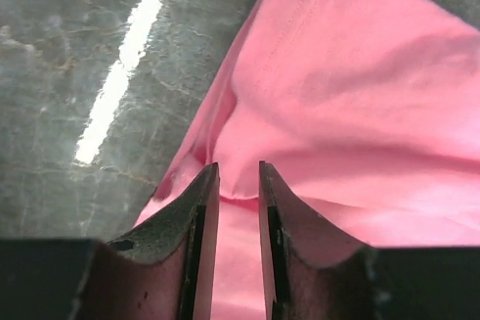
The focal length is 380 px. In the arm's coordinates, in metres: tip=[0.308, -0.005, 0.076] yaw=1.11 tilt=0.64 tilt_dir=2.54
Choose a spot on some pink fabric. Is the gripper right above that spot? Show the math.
Pink fabric: pixel (389, 114)
Where the gripper would land: (229, 141)
Error right in the image ≈ 0.085 m
Error up in the image ≈ 0.010 m
Image right, in the arm's axes = (cos(yaw), sin(yaw)) = (cos(1.11), sin(1.11)) = (0.445, 0.896)
Image up, in the arm's axes = (-sin(yaw), cos(yaw)) = (-0.896, 0.445)
Move = error right * image right + error up * image up = 0.085 * (0.445, 0.896) + 0.010 * (-0.896, 0.445) = (0.029, 0.081) m
Goal = tip + move = (0.308, -0.005) + (0.029, 0.081) = (0.337, 0.076) m
Distance to move = sqrt(0.029^2 + 0.081^2) = 0.086 m
Lined up (within 0.02 m)? 0.086 >= 0.02, so no
